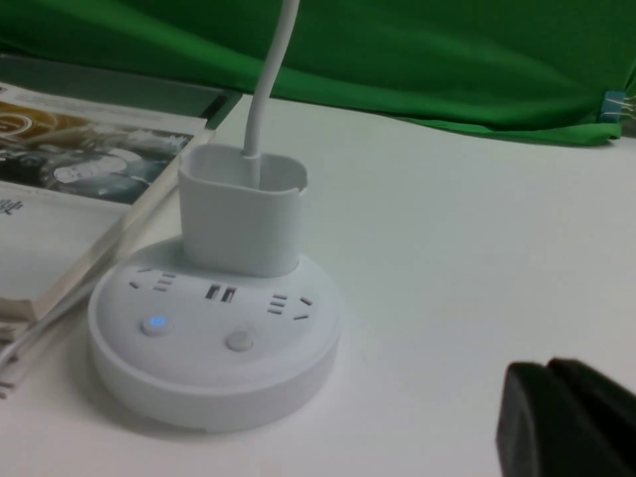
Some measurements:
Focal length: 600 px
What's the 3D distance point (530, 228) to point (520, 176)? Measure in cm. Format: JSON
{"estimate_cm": 8.4}

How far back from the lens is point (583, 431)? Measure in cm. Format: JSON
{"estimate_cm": 9.1}

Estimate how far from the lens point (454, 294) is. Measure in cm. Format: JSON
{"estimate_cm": 39.2}

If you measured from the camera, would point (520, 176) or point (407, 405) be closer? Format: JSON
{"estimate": "point (407, 405)"}

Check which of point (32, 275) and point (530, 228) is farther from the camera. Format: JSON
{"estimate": "point (530, 228)"}

